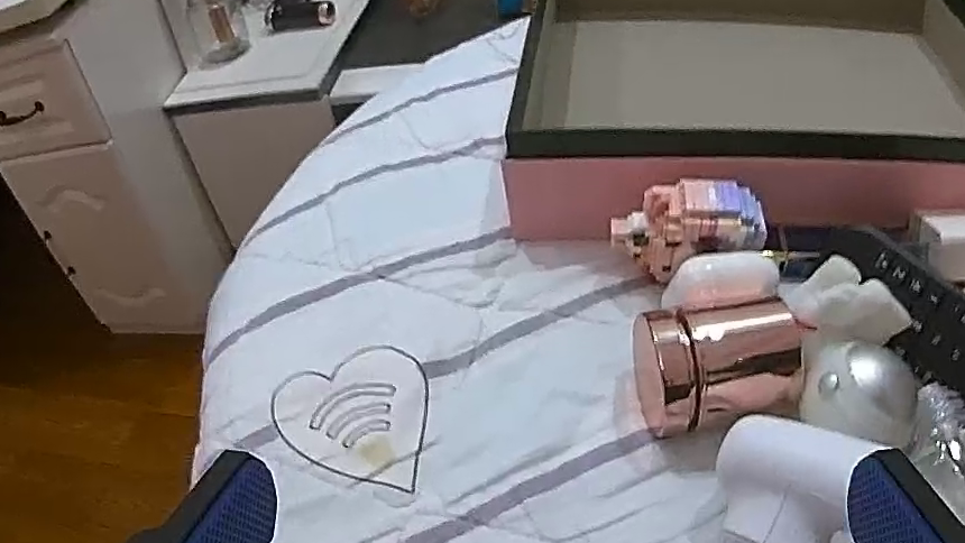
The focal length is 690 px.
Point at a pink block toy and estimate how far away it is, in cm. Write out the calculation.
Pixel: (696, 219)
Endpoints: (619, 248), (758, 199)
Size in pixels = sqrt((758 - 619)^2 + (248 - 199)^2) = 147 px
Actual size ≈ 6.2 cm
Depth = focal length * actual size / size in pixels = 690 * 6.2 / 147 = 29.1 cm
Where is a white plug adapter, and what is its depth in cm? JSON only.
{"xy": [781, 502], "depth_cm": 19.1}
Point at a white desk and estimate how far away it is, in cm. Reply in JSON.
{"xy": [10, 45], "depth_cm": 73.2}
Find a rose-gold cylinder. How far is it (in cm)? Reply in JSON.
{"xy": [711, 365], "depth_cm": 22.9}
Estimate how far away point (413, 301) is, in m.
0.297
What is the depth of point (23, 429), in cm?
107.7
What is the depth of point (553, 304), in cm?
29.4
